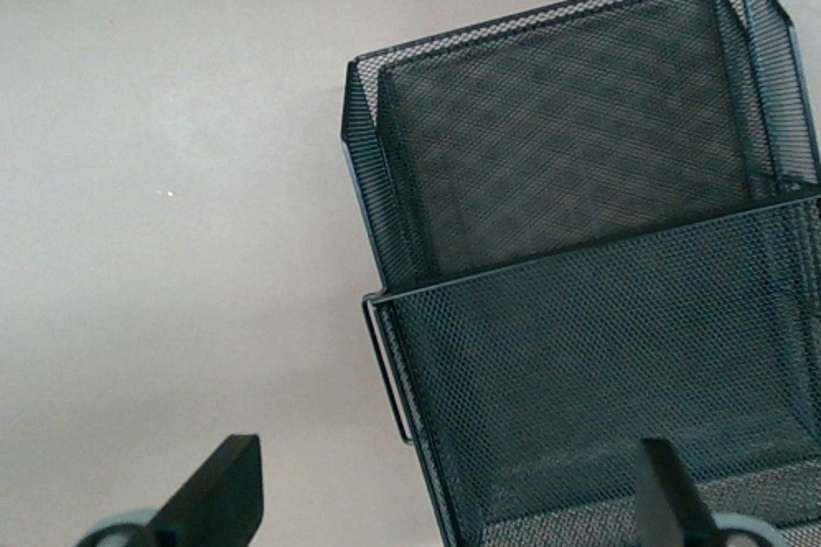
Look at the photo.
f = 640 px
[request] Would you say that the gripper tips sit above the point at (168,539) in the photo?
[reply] Yes.
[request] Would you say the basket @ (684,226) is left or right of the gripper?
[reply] Right.
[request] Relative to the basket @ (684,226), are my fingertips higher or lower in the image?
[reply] Lower.
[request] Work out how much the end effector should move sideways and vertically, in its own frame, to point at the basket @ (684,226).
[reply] Right by 10.6 cm / up by 3.9 cm.
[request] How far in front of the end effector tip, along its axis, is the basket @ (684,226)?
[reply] About 15.7 cm.
